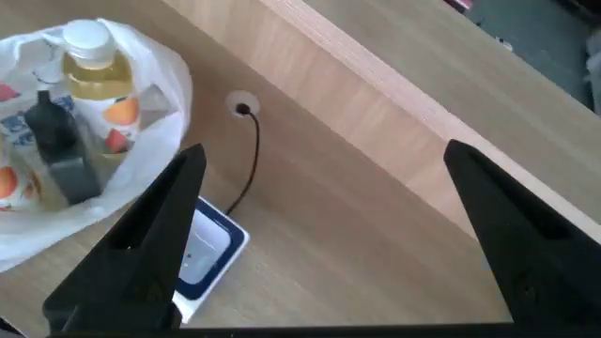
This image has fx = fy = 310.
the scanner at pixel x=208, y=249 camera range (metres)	0.40
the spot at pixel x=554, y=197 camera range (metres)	0.32
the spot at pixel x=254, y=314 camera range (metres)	0.39
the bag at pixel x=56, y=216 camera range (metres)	0.35
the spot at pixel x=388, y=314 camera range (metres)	0.46
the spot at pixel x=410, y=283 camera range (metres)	0.50
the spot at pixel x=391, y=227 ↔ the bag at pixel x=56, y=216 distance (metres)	0.48
